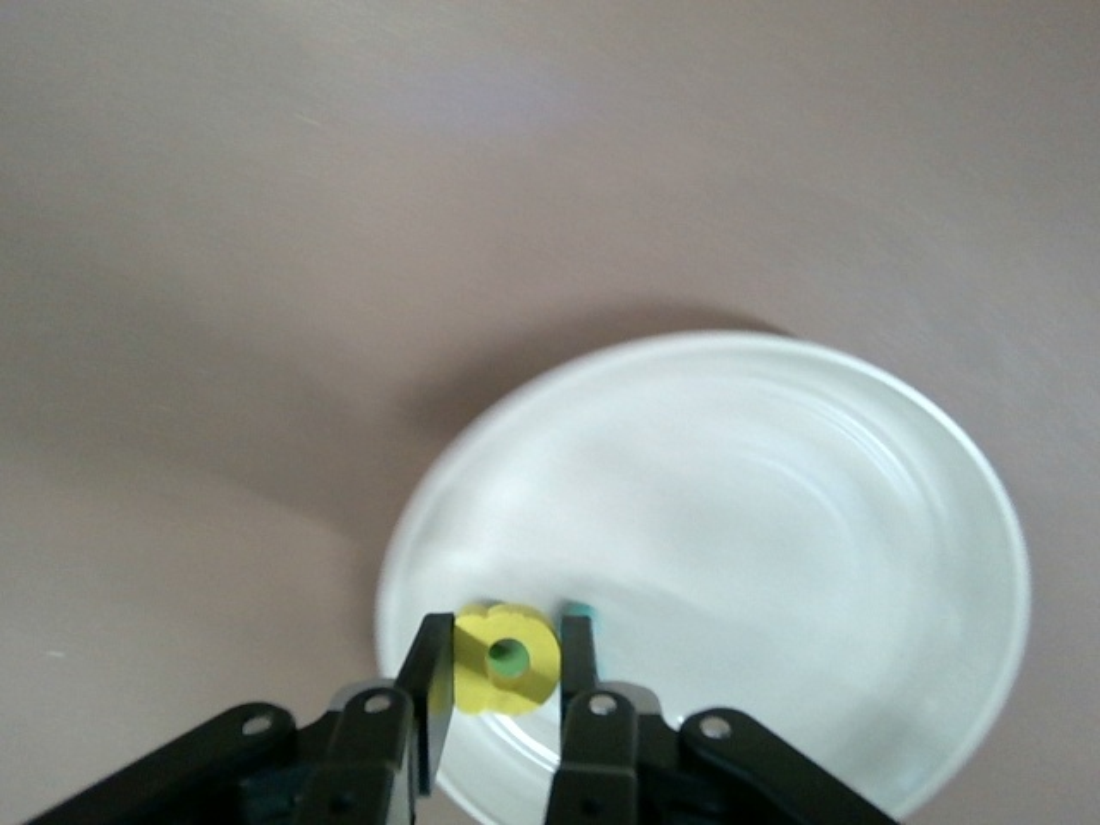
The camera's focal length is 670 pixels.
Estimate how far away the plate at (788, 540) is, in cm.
20.8
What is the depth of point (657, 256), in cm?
19.4
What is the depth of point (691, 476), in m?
0.209
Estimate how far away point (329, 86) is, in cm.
18.0
